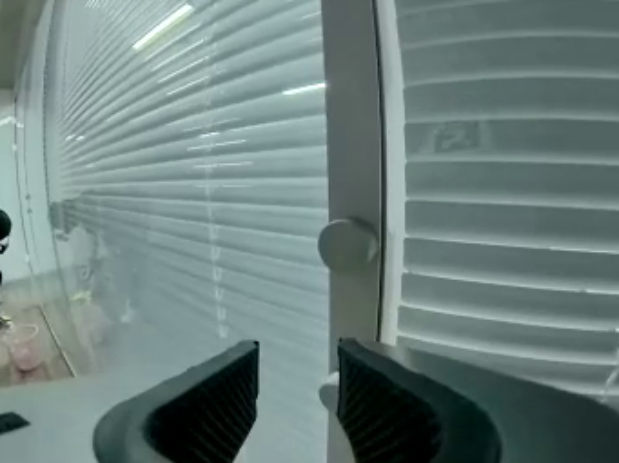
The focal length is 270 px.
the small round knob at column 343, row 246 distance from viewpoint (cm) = 15.1
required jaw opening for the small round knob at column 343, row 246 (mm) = 34
